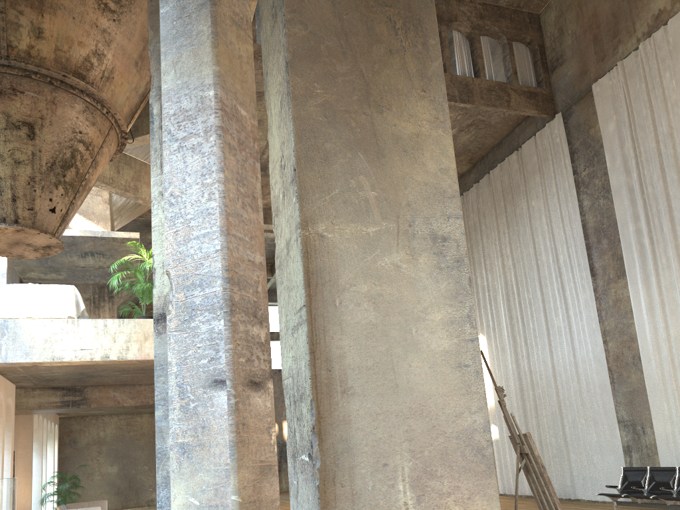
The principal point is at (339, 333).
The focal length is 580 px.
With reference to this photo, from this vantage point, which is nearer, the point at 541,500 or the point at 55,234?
the point at 541,500

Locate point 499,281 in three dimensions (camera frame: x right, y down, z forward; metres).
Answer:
(4.26, -1.39, 15.62)

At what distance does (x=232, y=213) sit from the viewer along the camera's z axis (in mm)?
2449

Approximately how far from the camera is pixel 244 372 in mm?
2340

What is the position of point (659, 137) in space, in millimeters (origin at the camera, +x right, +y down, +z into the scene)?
(5945, -3646, 10850)

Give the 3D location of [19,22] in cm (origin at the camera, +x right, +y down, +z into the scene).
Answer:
(-265, -257, 482)

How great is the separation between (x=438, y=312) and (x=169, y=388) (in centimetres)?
175

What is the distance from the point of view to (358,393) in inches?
127

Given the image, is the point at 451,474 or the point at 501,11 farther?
the point at 501,11

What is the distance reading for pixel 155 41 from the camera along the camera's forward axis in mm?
4657

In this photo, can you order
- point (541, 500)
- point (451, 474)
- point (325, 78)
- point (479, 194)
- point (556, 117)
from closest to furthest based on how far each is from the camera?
point (451, 474), point (325, 78), point (541, 500), point (556, 117), point (479, 194)

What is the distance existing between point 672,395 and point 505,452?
5408 mm

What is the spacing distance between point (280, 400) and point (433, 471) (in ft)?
79.6

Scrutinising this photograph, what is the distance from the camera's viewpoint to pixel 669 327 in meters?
10.7

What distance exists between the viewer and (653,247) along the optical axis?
11.0 meters

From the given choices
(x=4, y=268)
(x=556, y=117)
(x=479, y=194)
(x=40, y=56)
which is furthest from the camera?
(x=479, y=194)

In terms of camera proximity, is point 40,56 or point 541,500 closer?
point 541,500

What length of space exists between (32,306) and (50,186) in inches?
221

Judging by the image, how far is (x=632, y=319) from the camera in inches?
459

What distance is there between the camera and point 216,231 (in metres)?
2.39

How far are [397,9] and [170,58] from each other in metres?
1.94

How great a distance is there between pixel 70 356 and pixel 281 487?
18.2m

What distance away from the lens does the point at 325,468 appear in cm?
308
